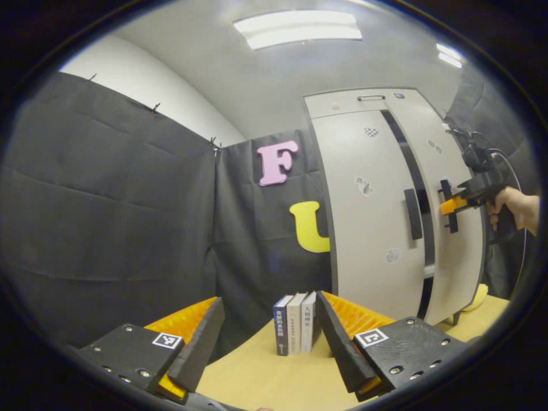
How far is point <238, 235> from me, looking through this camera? Roughly 119.0 cm.
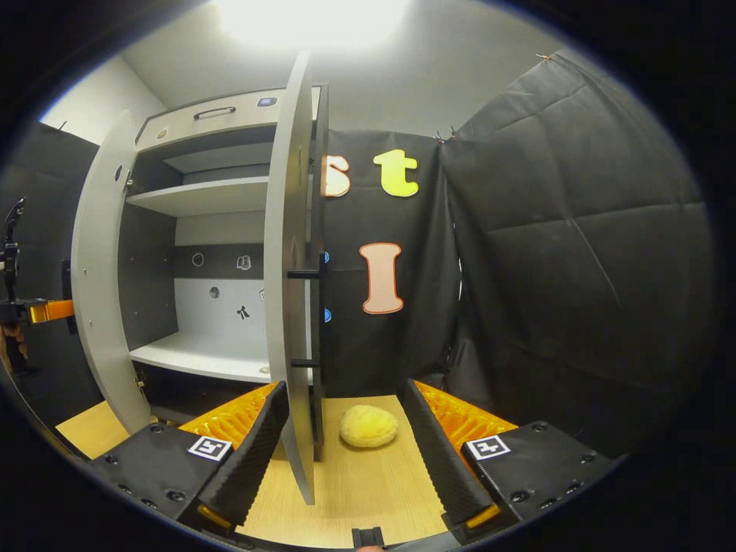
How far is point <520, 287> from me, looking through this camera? Roughly 60.0 cm.
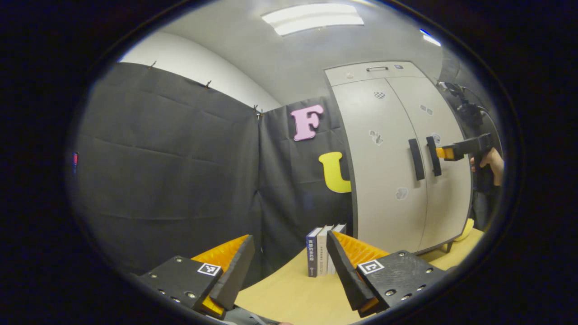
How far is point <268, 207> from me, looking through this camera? Roughly 120.0 cm.
